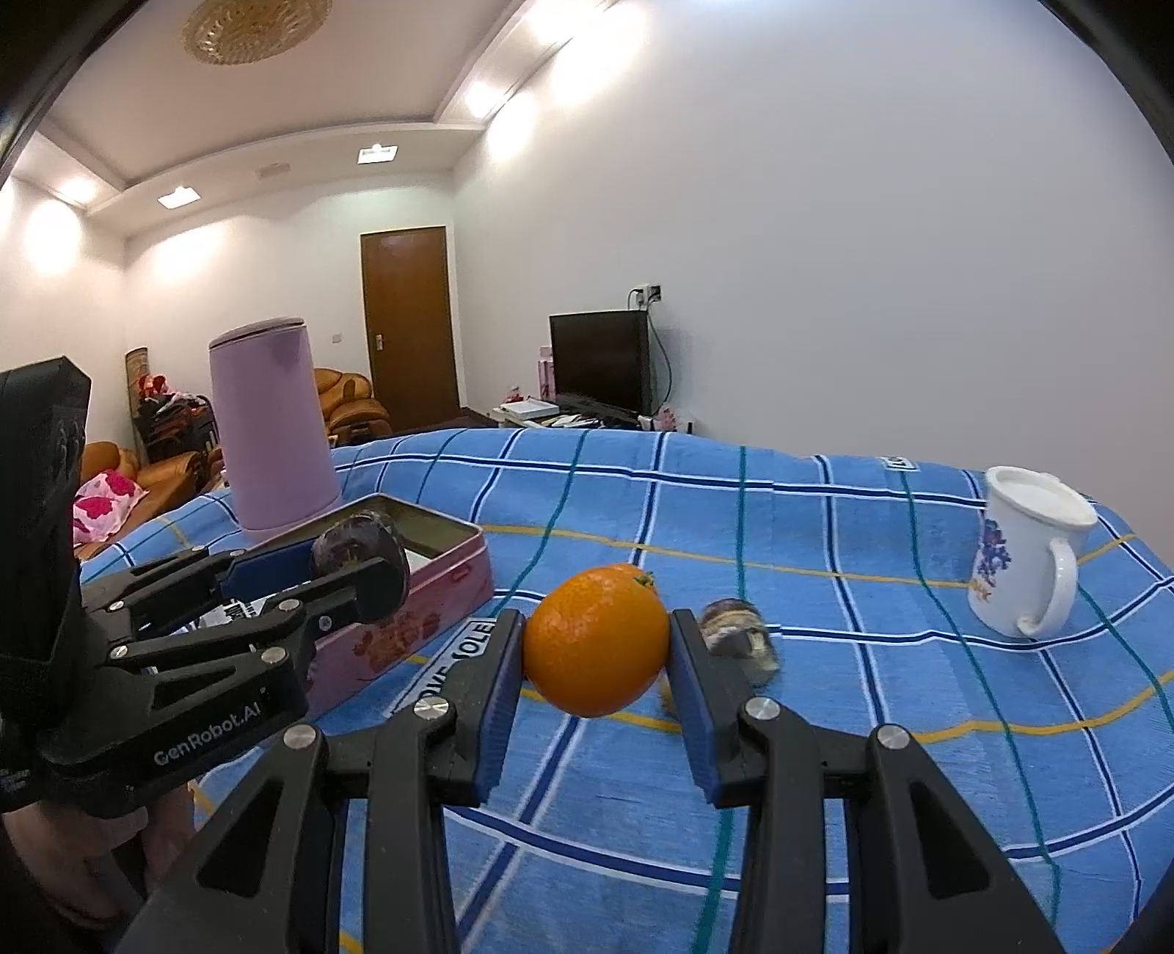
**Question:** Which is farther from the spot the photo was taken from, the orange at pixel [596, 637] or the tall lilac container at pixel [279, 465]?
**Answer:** the tall lilac container

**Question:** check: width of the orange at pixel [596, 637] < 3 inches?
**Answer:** yep

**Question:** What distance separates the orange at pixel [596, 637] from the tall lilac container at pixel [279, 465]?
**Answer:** 437 millimetres

